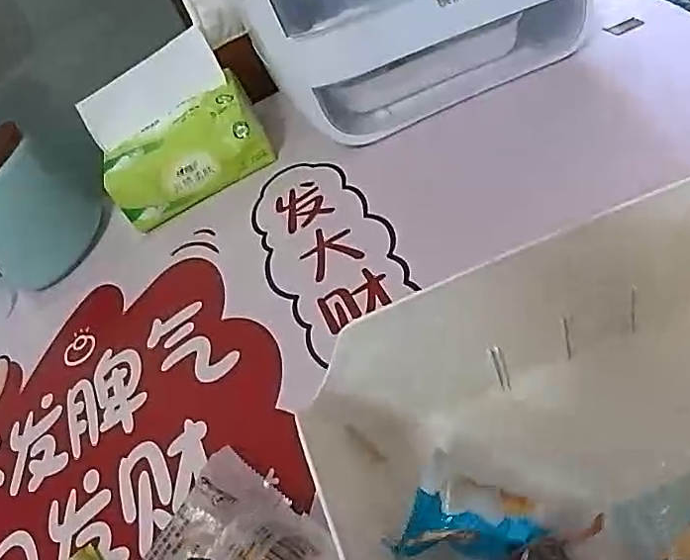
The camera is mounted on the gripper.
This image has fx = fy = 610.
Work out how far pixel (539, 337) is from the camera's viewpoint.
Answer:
About 27.2 centimetres
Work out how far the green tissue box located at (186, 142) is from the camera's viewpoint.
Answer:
About 46.5 centimetres
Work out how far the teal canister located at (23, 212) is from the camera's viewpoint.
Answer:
About 46.7 centimetres
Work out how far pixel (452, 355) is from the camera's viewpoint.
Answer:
About 26.6 centimetres
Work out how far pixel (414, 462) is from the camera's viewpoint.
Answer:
About 28.1 centimetres
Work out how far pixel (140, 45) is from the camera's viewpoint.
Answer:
About 54.1 centimetres
